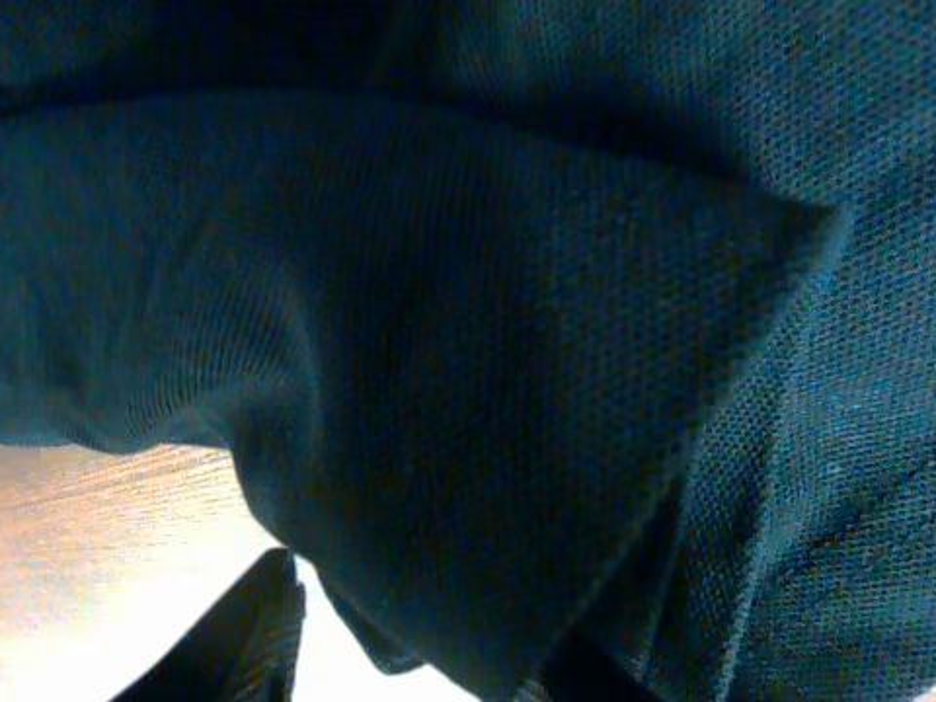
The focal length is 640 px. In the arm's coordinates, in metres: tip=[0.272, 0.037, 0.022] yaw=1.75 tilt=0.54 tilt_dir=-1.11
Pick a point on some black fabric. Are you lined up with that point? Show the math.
Black fabric: at (560, 291)
Where the gripper would land: (472, 450)
Gap right in the image ≈ 0.017 m
Gap up in the image ≈ 0.050 m
Image right, in the arm's axes = (cos(yaw), sin(yaw)) = (cos(1.75), sin(1.75)) = (-0.178, 0.984)
Image up, in the arm's axes = (-sin(yaw), cos(yaw)) = (-0.984, -0.178)
Move = gap right · image right + gap up · image up = 0.017 · (-0.178, 0.984) + 0.050 · (-0.984, -0.178) = (-0.052, 0.008) m
Target = tip + move = (0.272, 0.037) + (-0.052, 0.008) = (0.220, 0.045) m
Distance to move = √((-0.052)² + 0.008²) = 0.053 m
Lined up (within 0.02 m)? 0.053 ≥ 0.02, so no
